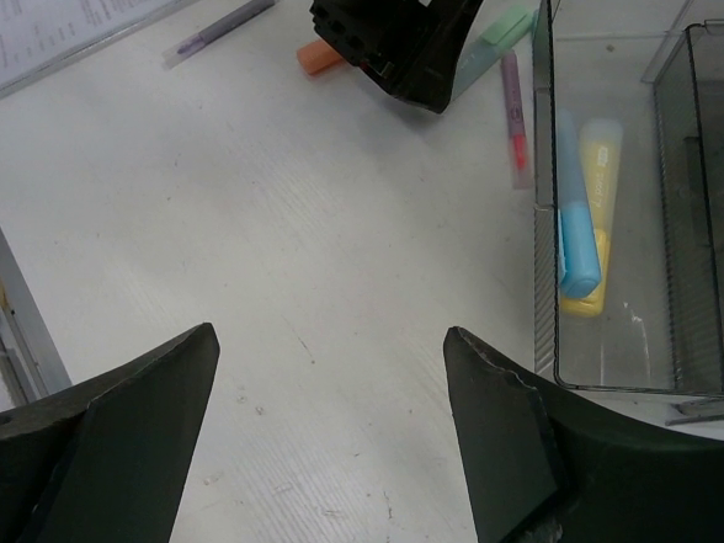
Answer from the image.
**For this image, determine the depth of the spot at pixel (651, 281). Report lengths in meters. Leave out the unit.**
0.315

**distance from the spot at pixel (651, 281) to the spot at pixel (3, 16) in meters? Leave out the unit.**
0.653

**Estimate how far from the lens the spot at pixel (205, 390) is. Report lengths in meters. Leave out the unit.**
0.138

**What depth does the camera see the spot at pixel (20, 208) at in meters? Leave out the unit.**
0.410

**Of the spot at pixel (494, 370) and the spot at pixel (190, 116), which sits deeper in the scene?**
spot at pixel (190, 116)

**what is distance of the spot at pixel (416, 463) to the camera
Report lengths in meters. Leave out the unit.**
0.295

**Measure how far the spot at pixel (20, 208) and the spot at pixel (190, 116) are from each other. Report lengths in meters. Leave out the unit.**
0.168

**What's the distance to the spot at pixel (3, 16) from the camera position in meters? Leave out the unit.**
0.499

